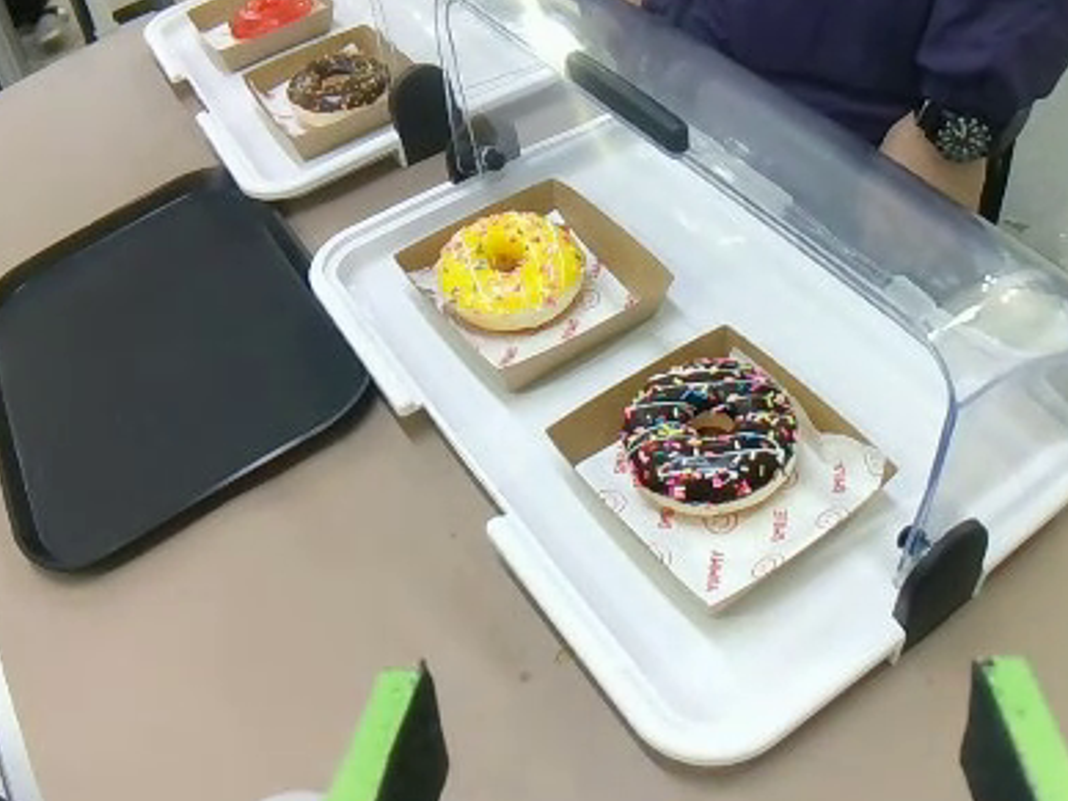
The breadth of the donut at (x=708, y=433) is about 9.2 cm.
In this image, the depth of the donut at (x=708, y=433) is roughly 52.0 cm.
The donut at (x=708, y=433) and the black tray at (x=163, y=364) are 38.8 cm apart.
